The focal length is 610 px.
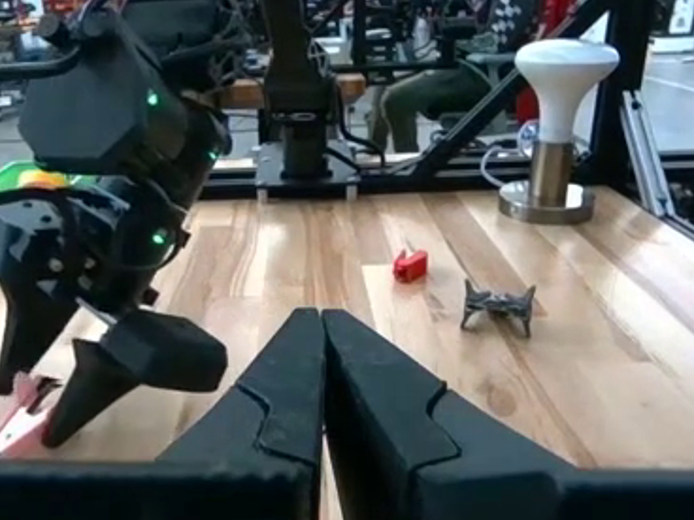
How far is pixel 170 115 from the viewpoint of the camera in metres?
0.296

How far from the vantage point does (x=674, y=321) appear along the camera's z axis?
0.498 meters

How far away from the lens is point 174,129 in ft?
0.984

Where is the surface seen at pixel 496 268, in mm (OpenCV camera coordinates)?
(134, 8, 583)

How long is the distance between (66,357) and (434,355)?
265mm

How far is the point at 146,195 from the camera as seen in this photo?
12.62 inches

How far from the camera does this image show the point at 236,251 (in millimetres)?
615

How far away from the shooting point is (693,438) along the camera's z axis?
1.224ft

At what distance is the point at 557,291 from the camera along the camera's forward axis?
541mm

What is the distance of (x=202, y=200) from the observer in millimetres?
762

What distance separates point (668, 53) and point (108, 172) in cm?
517.6

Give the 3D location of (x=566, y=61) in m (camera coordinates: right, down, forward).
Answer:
(0.214, -0.197, 0.630)

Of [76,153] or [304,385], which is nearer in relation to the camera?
[304,385]

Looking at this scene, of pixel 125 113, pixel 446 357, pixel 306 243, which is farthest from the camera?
pixel 306 243

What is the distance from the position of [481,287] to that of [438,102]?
1.919 m

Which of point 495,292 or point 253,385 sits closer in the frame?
point 253,385

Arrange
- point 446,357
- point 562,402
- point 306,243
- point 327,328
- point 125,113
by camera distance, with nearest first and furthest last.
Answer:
1. point 327,328
2. point 125,113
3. point 562,402
4. point 446,357
5. point 306,243

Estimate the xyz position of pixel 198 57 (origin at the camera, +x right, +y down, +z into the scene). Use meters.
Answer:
(-0.082, -0.111, 0.325)

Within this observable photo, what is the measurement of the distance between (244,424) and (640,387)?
1.342ft

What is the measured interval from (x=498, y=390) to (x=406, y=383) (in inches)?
13.80

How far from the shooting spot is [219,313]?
0.496m

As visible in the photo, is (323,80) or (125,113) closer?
(125,113)
